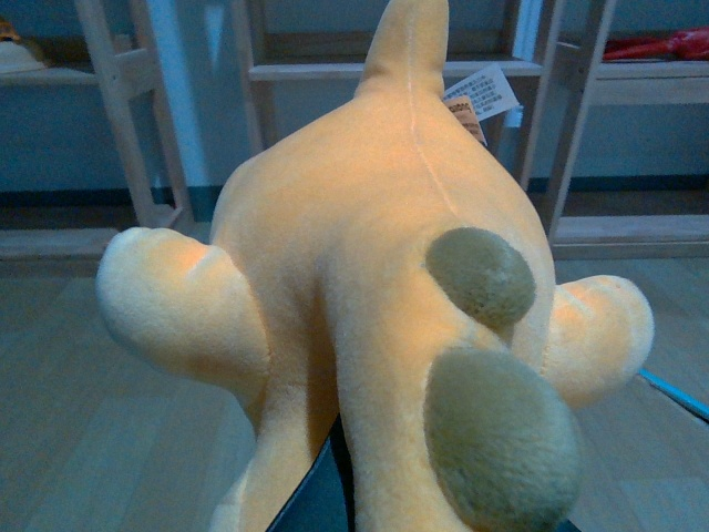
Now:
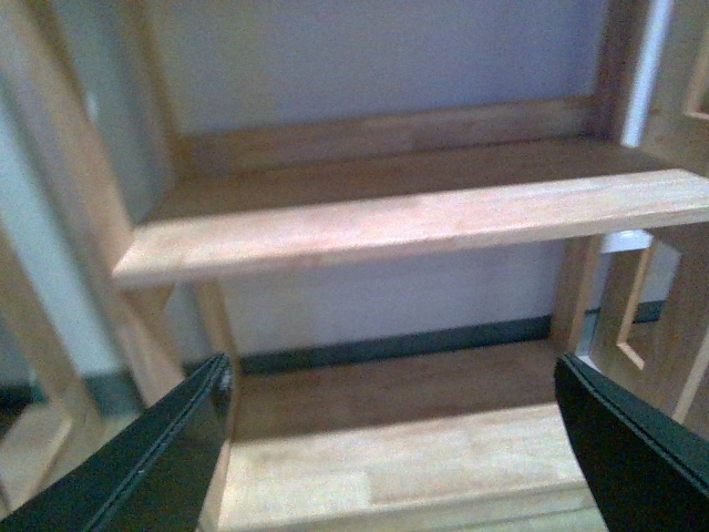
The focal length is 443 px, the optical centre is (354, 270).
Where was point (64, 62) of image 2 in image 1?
out of view
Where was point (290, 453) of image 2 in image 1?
hidden
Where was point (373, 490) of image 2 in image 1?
hidden
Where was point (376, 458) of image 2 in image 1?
hidden
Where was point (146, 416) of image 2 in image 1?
on the gripper
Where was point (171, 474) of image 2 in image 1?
on the gripper
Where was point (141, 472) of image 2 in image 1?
on the gripper
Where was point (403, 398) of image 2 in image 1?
hidden
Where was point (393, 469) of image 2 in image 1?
hidden
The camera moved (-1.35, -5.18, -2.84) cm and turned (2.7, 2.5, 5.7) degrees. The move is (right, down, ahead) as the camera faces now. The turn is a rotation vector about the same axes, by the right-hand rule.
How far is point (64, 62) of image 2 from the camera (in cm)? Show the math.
Match in image 1: out of view, so can't triangulate
Depth by eye ≈ 35.1 cm
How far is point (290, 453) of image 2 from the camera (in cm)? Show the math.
Match in image 1: hidden, so can't triangulate
Depth by eye ≈ 70.3 cm
